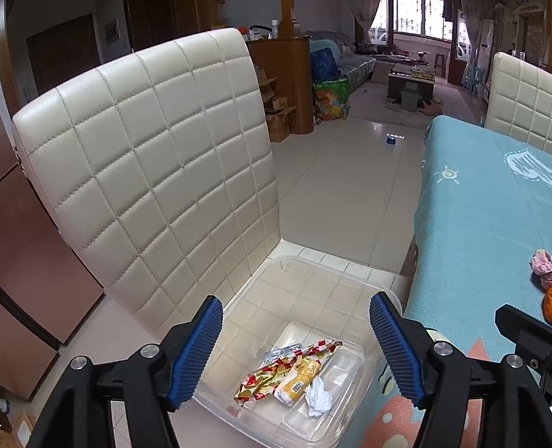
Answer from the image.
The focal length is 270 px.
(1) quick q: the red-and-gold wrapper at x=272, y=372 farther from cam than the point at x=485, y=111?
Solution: No
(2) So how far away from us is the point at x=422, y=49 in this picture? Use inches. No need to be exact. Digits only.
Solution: 158
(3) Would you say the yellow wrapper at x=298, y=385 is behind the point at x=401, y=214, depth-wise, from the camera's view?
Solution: No
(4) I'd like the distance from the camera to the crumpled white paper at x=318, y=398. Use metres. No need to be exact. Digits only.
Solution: 0.35
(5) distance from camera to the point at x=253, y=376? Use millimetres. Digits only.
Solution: 373
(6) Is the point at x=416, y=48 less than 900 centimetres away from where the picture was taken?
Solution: Yes
